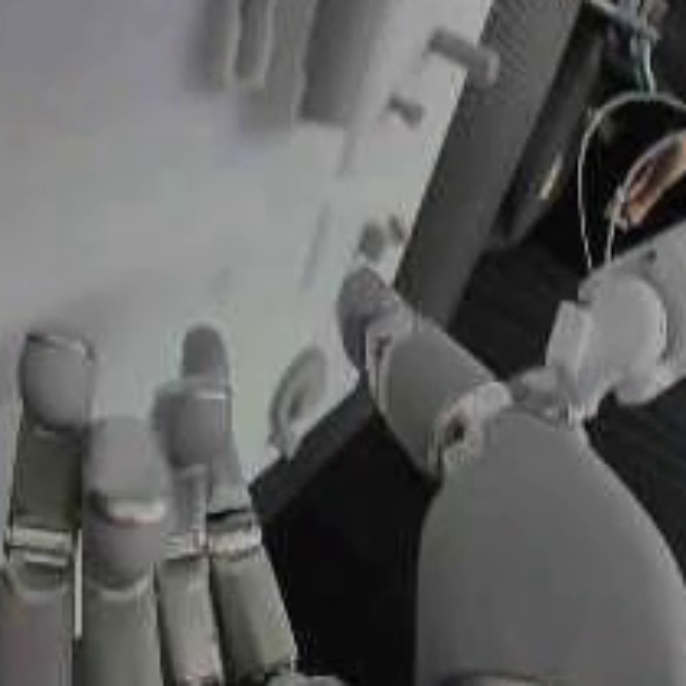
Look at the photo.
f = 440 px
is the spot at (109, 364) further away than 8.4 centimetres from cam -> Yes
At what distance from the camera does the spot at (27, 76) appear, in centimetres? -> 9.4 centimetres, roughly.
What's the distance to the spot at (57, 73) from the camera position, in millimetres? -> It's 101 millimetres away.
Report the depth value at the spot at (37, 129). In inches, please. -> It's about 4.1 inches away.
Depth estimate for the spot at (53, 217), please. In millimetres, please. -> Roughly 120 millimetres.
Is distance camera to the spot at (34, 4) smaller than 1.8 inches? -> No
